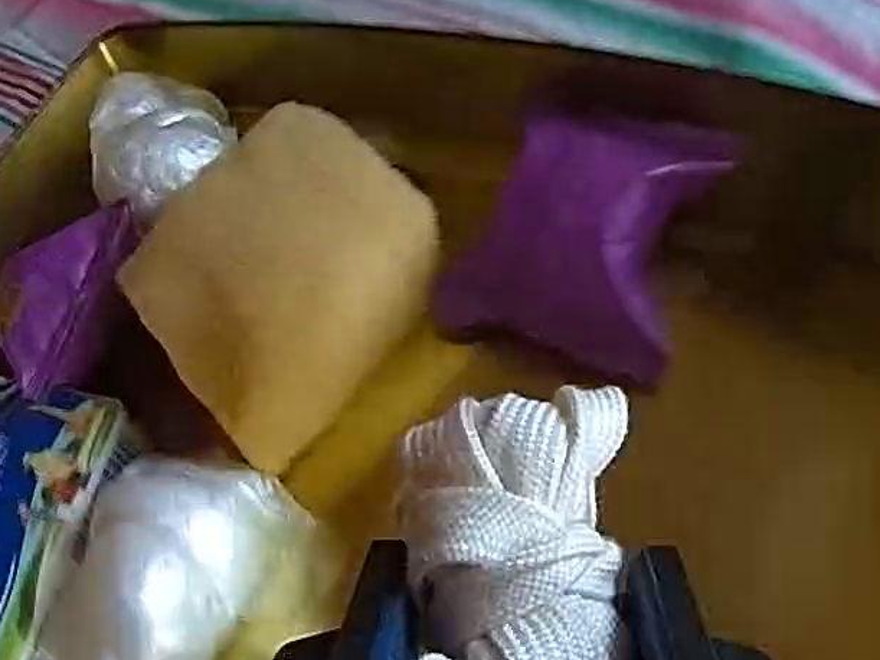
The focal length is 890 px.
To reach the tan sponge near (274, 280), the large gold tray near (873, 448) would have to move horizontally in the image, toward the left.
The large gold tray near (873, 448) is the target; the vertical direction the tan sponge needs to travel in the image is down.
